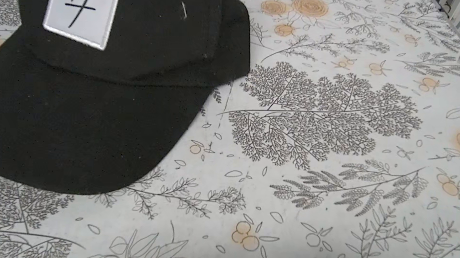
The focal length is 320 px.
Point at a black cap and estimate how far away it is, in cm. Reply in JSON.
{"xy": [73, 110], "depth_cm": 21.1}
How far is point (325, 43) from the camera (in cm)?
31.5
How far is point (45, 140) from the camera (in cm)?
19.7
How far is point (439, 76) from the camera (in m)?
0.299
